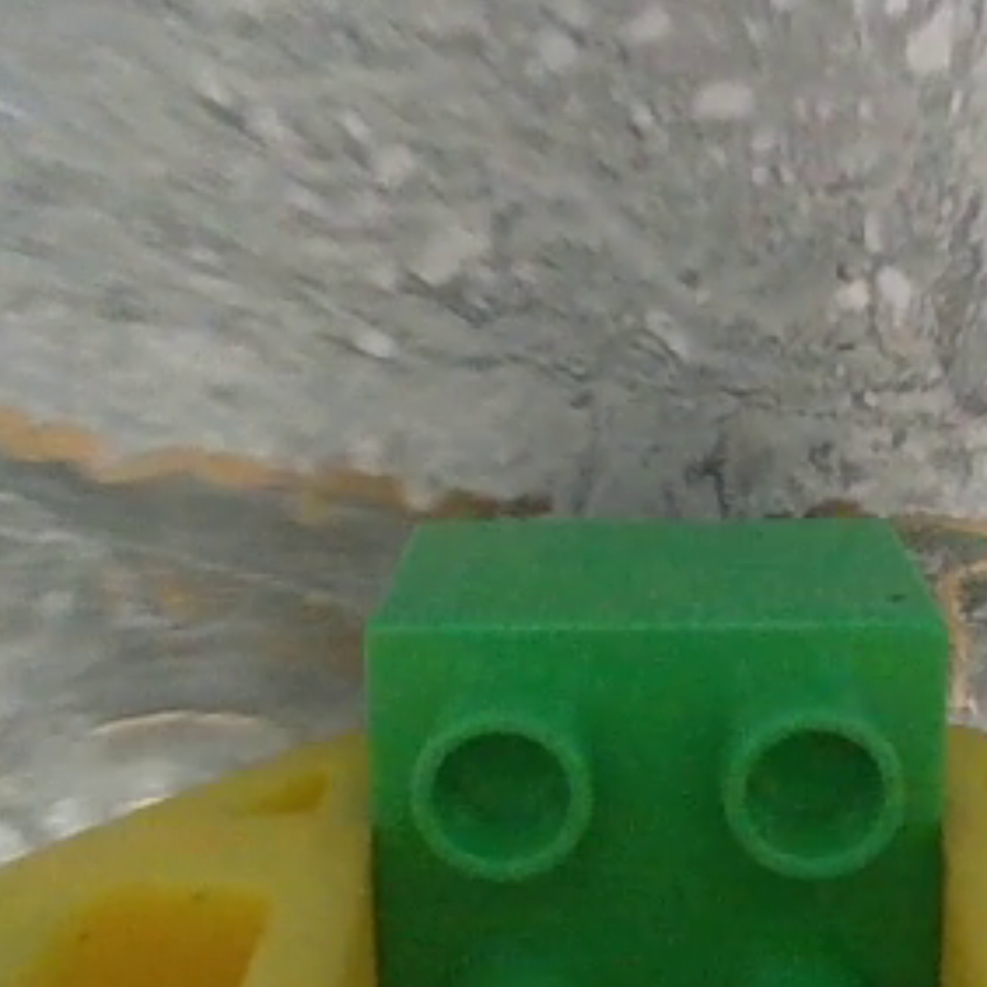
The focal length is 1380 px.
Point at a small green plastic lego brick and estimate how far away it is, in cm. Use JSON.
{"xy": [663, 740], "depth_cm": 7.4}
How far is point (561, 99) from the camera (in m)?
0.100
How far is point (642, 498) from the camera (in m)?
0.106
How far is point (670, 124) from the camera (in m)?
0.101
